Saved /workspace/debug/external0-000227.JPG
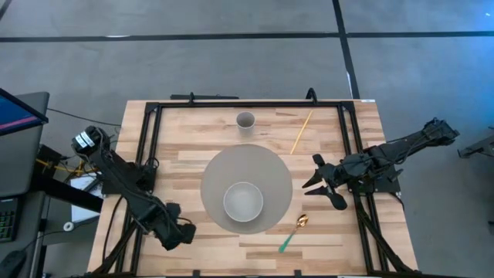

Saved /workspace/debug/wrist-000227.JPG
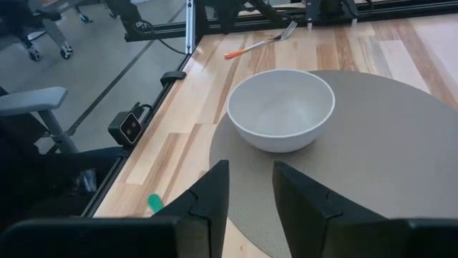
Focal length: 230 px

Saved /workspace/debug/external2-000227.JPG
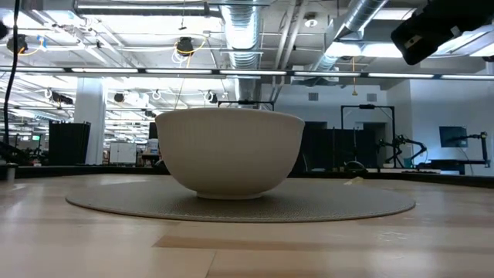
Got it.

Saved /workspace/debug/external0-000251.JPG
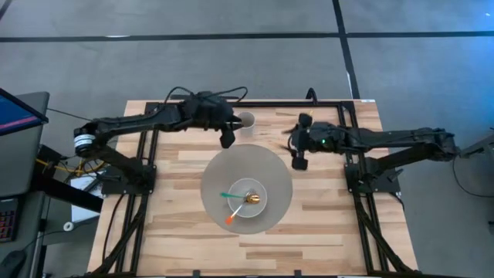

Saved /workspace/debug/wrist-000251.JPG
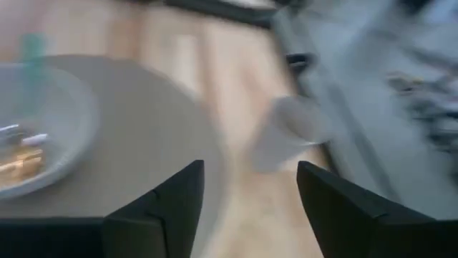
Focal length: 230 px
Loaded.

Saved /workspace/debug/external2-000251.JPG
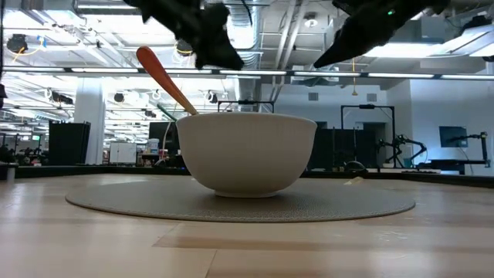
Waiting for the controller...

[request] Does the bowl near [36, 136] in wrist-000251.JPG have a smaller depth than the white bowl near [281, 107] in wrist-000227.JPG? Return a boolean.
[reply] True
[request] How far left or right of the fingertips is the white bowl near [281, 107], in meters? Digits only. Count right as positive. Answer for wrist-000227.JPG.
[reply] 0.082
